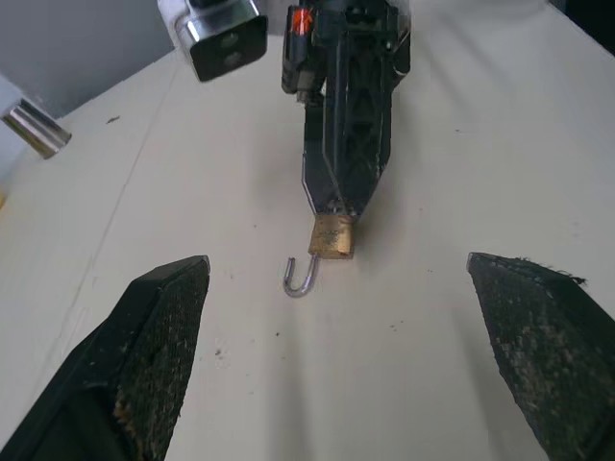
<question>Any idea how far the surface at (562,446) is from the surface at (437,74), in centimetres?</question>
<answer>around 23.0 centimetres</answer>
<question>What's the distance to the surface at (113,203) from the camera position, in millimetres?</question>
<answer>around 354 millimetres</answer>
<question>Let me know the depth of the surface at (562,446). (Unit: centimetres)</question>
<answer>around 6.6 centimetres</answer>
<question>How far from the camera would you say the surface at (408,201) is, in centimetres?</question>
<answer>around 18.9 centimetres</answer>
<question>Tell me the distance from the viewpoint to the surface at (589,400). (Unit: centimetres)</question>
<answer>around 6.1 centimetres</answer>
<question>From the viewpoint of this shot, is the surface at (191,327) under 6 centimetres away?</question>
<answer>no</answer>
